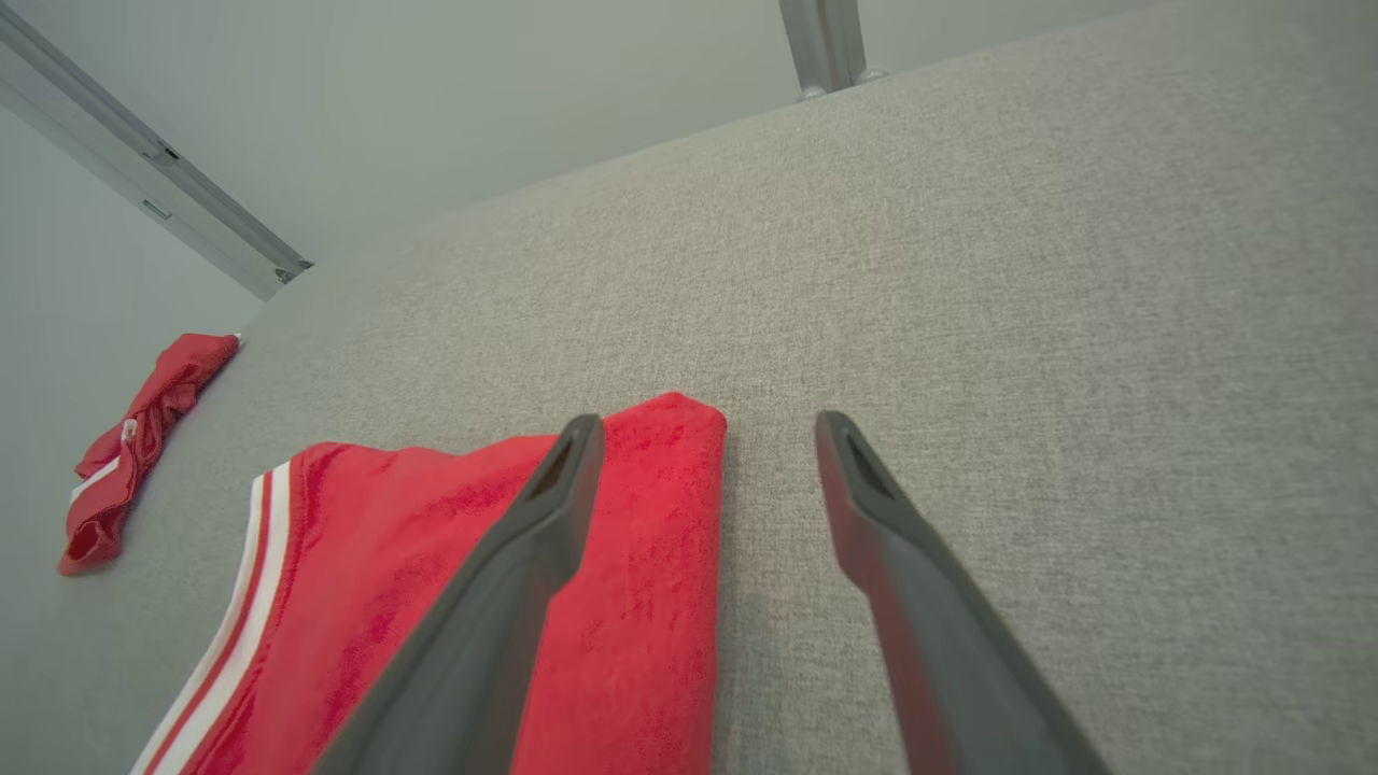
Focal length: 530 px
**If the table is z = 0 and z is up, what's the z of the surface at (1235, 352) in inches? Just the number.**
0.0

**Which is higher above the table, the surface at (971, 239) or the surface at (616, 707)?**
surface at (616, 707)

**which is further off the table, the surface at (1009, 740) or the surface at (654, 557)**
surface at (1009, 740)

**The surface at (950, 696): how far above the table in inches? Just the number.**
3.7

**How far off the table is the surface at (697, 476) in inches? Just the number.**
0.9

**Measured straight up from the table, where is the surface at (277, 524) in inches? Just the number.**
1.3

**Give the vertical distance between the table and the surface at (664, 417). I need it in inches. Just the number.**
1.0

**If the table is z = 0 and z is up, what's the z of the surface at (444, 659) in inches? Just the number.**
4.6

